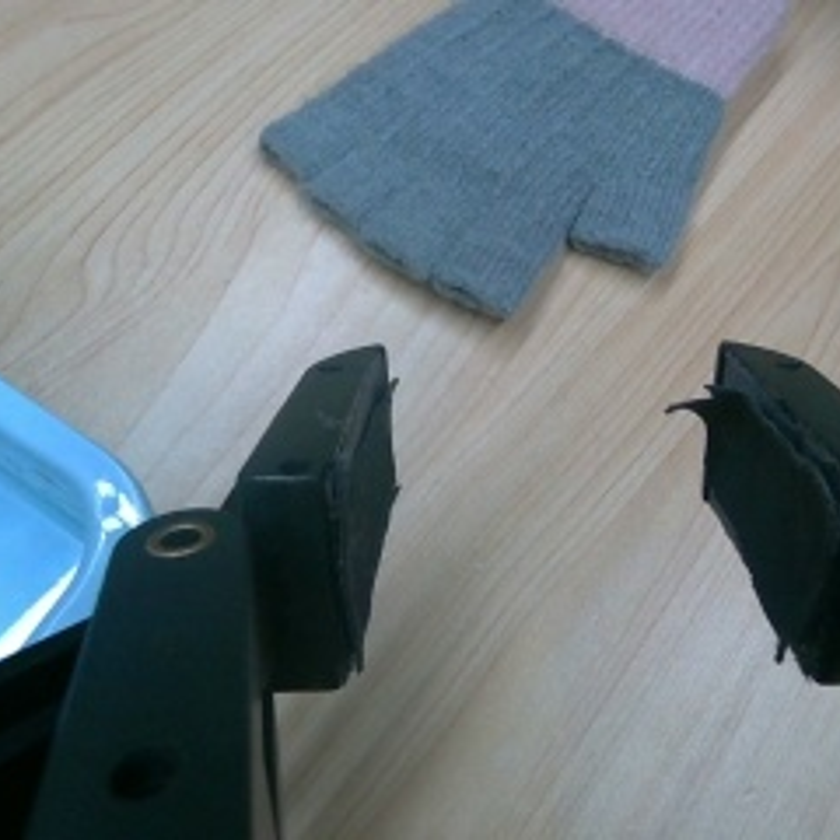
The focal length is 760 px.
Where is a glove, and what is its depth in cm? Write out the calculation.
Location: (509, 145)
Endpoints: (271, 159), (705, 159)
Size in the image = 705 − 271 = 434 px
Actual size ≈ 12.8 cm
Distance = focal length × actual size / size in the image = 760 × 12.8 / 434 = 22.4 cm
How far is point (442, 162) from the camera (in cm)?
21.7
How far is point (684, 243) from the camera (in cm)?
22.4
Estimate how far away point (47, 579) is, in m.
0.17
